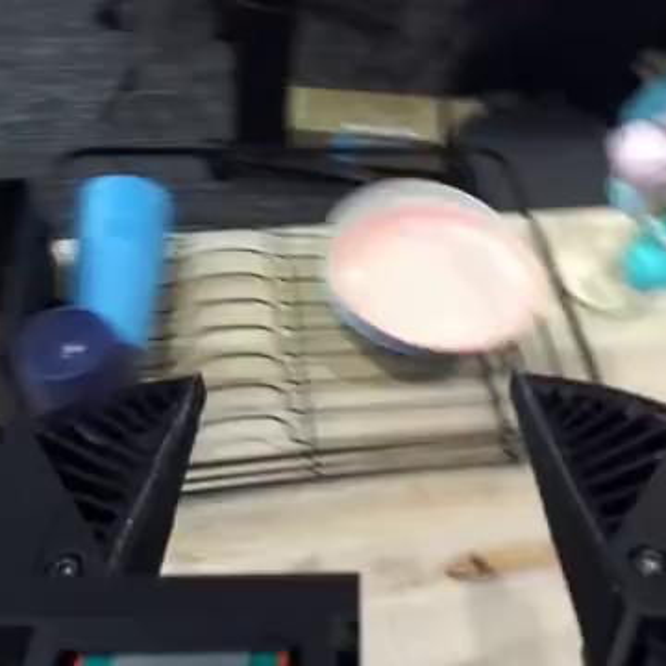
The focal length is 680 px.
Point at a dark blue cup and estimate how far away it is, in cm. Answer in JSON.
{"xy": [71, 357], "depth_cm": 37.9}
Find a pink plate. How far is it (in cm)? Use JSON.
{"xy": [433, 274], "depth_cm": 59.9}
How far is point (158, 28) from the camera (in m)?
2.338
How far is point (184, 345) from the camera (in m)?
0.582
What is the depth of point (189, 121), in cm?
207.7
